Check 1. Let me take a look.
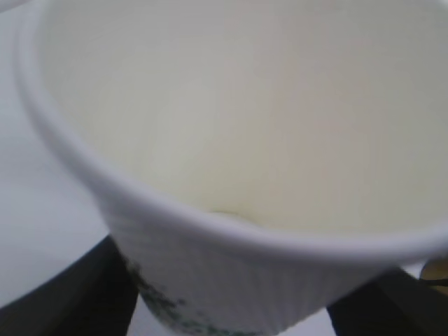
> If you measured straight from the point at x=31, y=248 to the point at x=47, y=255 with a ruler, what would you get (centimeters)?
Roughly 1.3 centimeters in a straight line.
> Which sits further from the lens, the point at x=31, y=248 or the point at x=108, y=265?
The point at x=31, y=248 is deeper.
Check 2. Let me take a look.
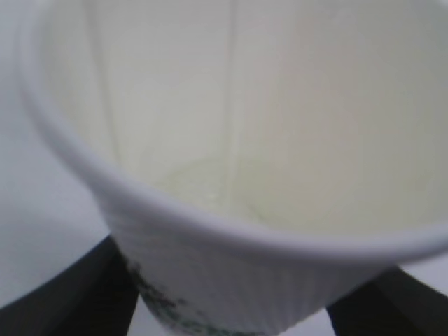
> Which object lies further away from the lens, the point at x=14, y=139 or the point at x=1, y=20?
Farther: the point at x=1, y=20
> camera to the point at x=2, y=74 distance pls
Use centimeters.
33.1 centimeters from the camera.
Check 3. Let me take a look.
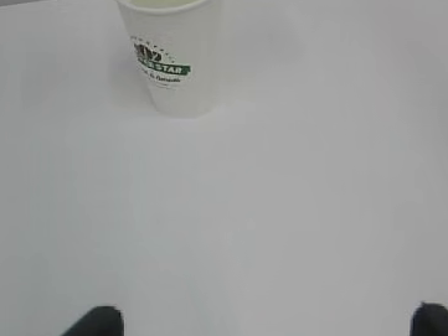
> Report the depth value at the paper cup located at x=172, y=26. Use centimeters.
Estimated at 43.4 centimeters.
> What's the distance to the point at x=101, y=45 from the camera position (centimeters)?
58.9 centimeters, roughly.
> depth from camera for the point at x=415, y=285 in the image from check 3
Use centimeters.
Looks like 39.2 centimeters.
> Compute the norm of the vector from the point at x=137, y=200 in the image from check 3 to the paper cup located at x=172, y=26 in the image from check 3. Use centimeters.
They're about 12.8 centimeters apart.
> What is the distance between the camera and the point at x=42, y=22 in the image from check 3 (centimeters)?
I'd estimate 61.9 centimeters.
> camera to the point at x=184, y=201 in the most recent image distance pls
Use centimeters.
About 45.4 centimeters from the camera.
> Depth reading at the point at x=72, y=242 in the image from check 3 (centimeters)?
The camera is 43.4 centimeters from the point at x=72, y=242 in the image from check 3.
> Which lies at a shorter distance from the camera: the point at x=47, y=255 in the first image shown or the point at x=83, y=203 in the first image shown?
The closer one is the point at x=47, y=255 in the first image shown.
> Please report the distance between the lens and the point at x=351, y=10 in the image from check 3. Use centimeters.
That's 60.6 centimeters.
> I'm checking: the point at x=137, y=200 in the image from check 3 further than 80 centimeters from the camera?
nope
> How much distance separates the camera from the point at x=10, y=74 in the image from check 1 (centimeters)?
That's 38.1 centimeters.
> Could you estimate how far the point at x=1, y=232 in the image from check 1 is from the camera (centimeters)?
That's 22.6 centimeters.
